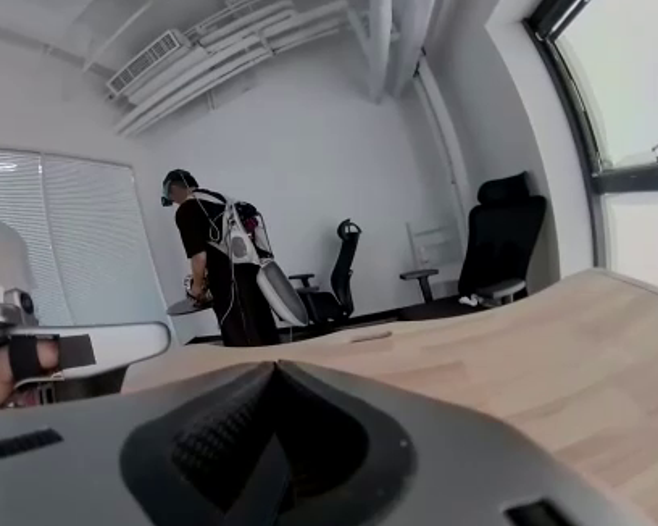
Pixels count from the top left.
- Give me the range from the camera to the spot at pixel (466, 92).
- Measured from the camera, the spot at pixel (466, 92) is 1390 mm away.
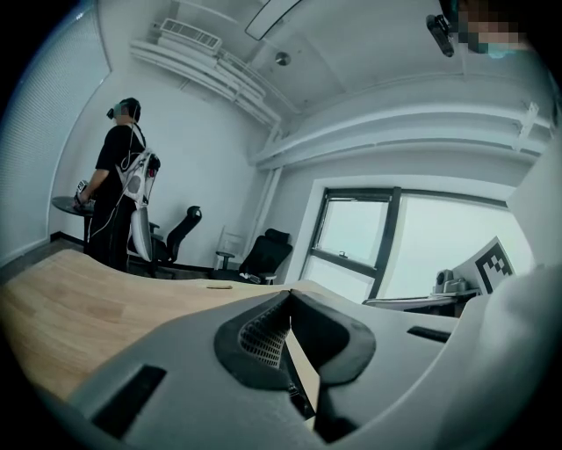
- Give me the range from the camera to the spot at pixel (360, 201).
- Measured from the camera, the spot at pixel (360, 201) is 1441 mm away.
